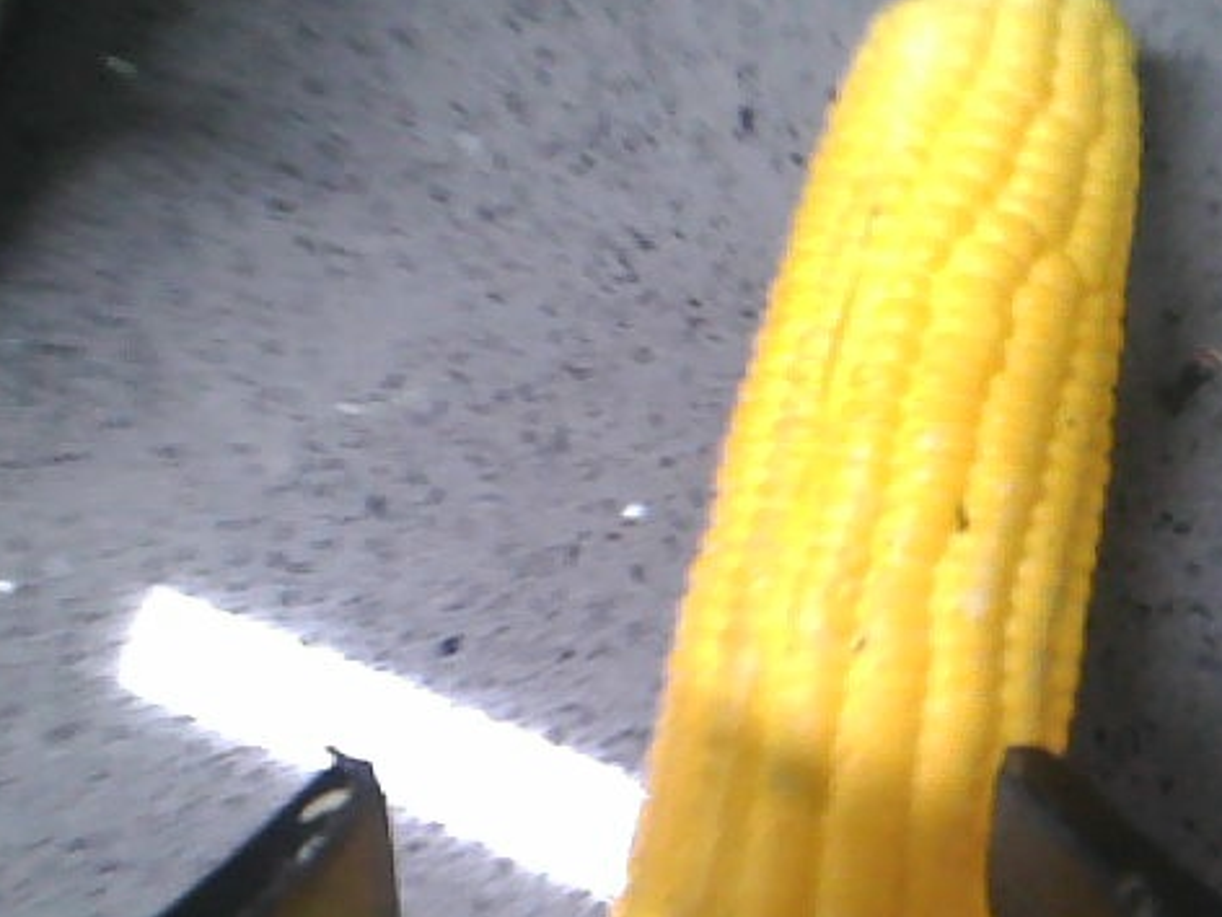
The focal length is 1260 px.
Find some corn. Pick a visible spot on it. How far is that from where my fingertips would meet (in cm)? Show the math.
Where the fingertips would meet: pixel (693, 843), depth ~ 11.7 cm
Corn: pixel (907, 581), depth ~ 15.3 cm
Forward = object depth - fingertip depth = 15.3 - 11.7 = 3.6 cm
Right of the fingertips ~ 2.6 cm
Down from the fingertips ~ -2.2 cm
Total distance = sqrt(forward**2 + right**2 + down**2) = sqrt(3.6**2 + 2.6**2 + (-2.2)**2) = 5.0 cm
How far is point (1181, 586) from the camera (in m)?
0.188
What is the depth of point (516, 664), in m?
0.207
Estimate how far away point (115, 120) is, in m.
0.240
